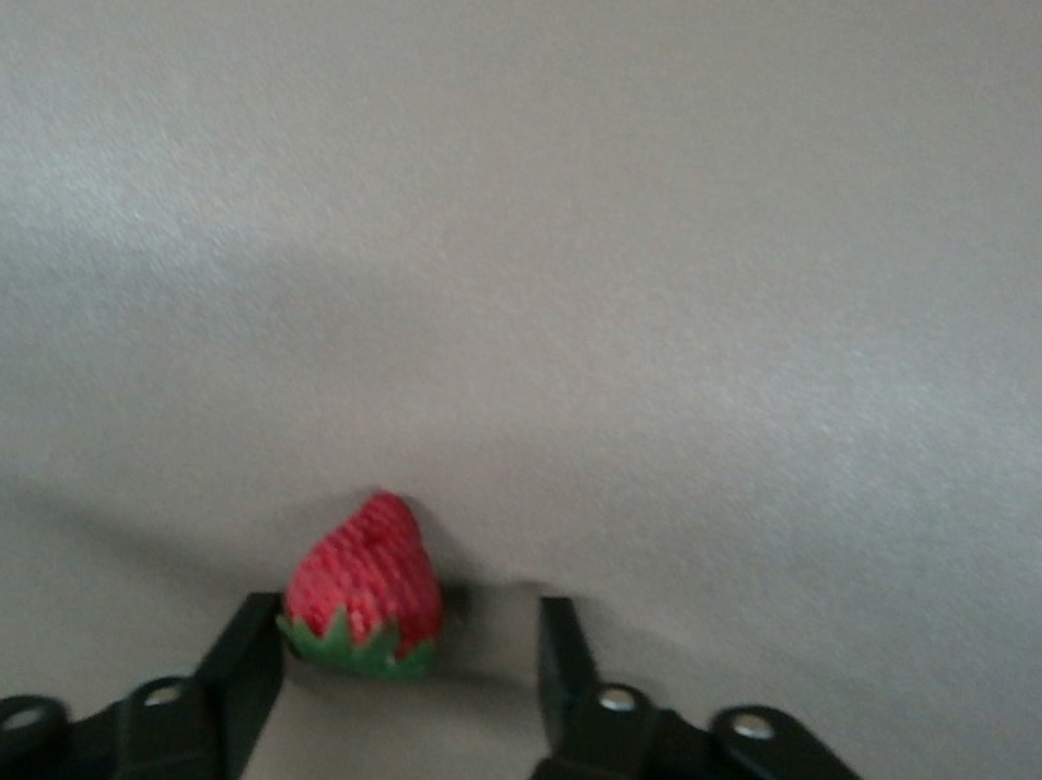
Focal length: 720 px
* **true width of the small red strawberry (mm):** 30
